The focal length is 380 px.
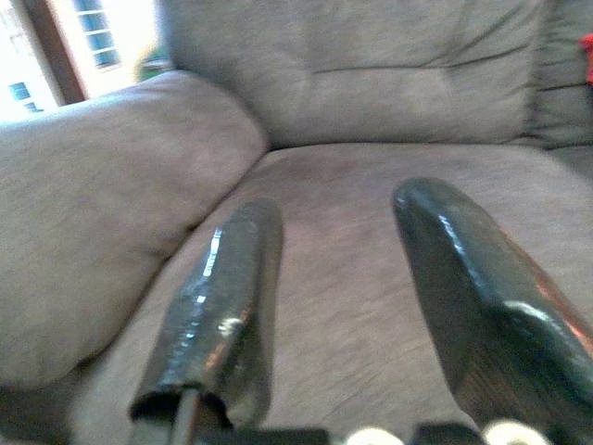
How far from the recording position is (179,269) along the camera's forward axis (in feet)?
1.220

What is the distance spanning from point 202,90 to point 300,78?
16.4 centimetres

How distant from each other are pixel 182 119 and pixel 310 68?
0.235 m

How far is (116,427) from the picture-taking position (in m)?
0.295

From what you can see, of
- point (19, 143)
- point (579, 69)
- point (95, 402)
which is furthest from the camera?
point (579, 69)

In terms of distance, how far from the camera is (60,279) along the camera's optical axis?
0.927 feet

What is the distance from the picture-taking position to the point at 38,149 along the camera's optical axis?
0.352 metres

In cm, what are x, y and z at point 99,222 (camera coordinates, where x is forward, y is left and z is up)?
(32.6, 17.2, -0.6)

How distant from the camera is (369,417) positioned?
257 millimetres

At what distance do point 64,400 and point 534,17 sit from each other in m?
0.751

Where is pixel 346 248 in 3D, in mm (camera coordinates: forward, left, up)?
(351, -49, -30)

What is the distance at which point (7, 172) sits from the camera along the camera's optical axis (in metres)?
0.317

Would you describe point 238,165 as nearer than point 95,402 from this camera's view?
No

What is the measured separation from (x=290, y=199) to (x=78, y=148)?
228mm

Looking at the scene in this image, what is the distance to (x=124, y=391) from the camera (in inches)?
11.74

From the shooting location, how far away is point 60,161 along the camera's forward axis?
348 millimetres

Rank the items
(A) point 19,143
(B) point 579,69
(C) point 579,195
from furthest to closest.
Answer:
(B) point 579,69 → (C) point 579,195 → (A) point 19,143

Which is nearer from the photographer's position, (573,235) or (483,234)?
(483,234)

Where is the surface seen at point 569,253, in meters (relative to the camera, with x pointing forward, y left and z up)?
(0.326, -0.243, -0.033)

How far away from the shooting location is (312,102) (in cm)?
61.9

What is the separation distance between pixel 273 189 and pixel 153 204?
153 mm

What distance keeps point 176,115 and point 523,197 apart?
1.451 ft
